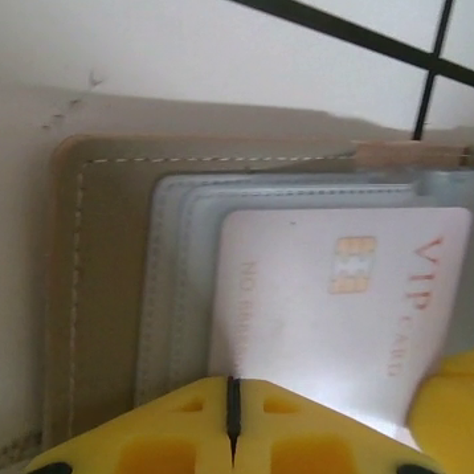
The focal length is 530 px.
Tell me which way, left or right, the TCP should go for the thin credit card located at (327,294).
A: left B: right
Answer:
B
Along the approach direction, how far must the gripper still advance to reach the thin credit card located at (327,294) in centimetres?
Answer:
1.2 centimetres
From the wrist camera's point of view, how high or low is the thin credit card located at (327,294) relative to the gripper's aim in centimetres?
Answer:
up 1.6 centimetres
